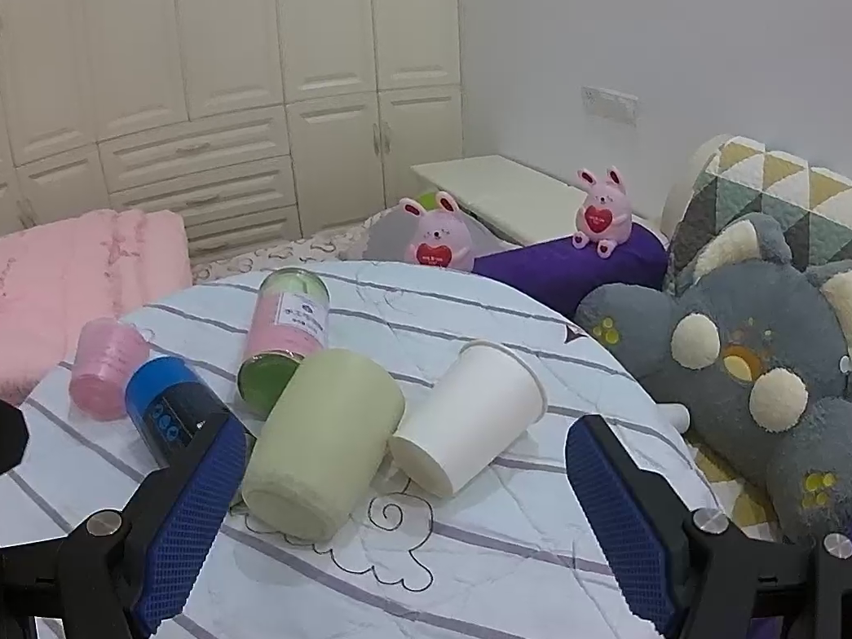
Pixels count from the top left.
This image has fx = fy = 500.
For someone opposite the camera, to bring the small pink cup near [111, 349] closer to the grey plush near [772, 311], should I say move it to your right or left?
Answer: left
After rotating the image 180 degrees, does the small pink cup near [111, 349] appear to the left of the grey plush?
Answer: no
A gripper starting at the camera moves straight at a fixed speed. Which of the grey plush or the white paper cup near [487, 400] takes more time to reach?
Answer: the grey plush
